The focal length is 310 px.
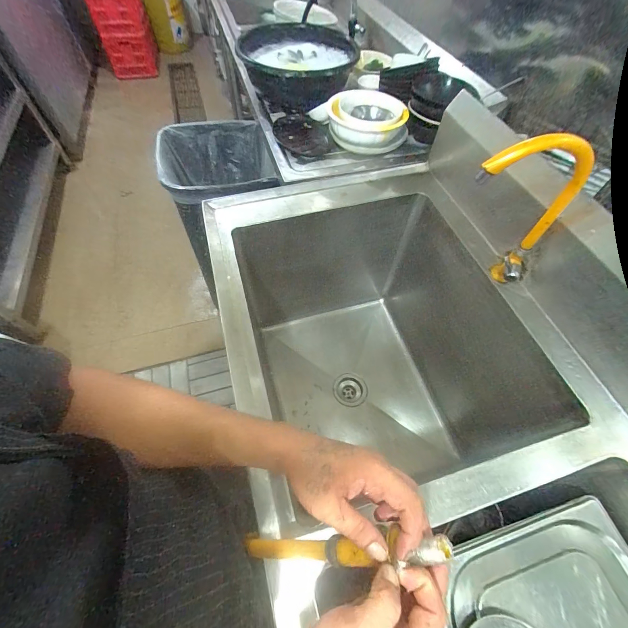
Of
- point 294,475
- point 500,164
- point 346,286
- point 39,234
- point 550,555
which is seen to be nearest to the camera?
point 294,475

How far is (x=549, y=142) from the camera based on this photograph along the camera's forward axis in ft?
1.361

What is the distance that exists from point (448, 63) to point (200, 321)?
4.782 ft

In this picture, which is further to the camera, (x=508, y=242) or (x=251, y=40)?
(x=251, y=40)

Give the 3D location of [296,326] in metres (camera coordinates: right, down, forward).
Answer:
(-0.070, 0.052, 1.271)

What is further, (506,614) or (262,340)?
(262,340)

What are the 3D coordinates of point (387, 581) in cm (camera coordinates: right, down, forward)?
(6.0, 22.0, 25.4)

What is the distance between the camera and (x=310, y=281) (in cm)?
109.9

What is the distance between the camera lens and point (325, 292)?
1.180 m

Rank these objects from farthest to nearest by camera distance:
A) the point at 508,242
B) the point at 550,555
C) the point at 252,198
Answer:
the point at 252,198, the point at 508,242, the point at 550,555

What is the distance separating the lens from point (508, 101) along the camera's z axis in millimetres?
832

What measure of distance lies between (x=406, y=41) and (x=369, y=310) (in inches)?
40.58

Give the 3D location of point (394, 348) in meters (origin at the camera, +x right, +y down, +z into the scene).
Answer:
(0.327, 0.139, 1.254)

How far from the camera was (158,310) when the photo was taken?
1.683 meters

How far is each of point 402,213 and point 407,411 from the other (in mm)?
670

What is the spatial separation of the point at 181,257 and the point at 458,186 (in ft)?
5.459

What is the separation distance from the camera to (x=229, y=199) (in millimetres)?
815

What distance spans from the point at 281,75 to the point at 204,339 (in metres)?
1.193

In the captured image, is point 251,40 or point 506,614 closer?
point 506,614

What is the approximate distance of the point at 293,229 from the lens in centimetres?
85.3

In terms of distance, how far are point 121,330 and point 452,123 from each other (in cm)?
166.2

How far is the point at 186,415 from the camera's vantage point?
0.325 meters

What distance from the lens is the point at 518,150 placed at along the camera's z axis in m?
0.419
